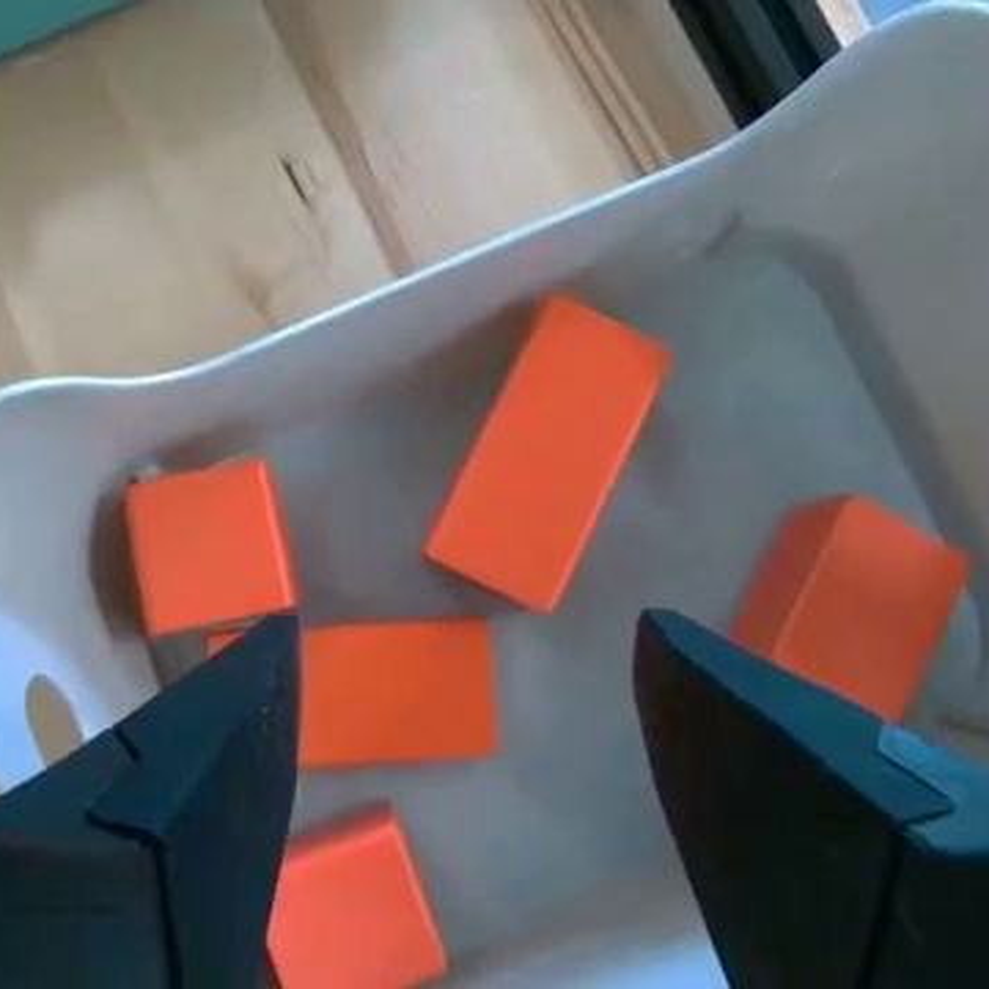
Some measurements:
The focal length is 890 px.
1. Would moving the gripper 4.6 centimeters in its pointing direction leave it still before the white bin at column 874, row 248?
Yes
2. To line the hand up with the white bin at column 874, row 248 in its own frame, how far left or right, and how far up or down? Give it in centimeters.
Move 9 centimeters to the right and 4 centimeters up.
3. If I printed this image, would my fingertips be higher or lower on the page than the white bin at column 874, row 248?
In the image, the fingertips appear lower than the white bin at column 874, row 248.
